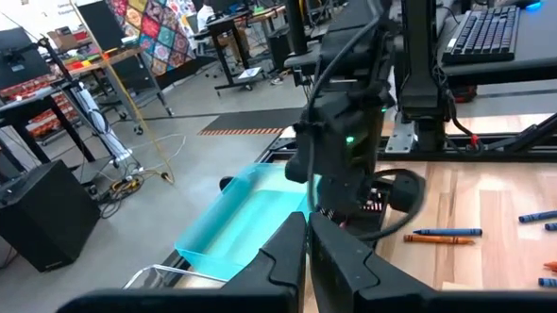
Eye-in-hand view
Which way, left or right in the image, would the orange crayon at [441, 239] be shoved if the longer blue crayon at [546, 282] were pushed straight into it? Return JSON.
Answer:
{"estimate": "left"}
Suppose the longer blue crayon at [546, 282] moved straight down the image without any sideways drift. Would it end up in the left half of the frame? Return JSON.
Answer:
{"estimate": "no"}
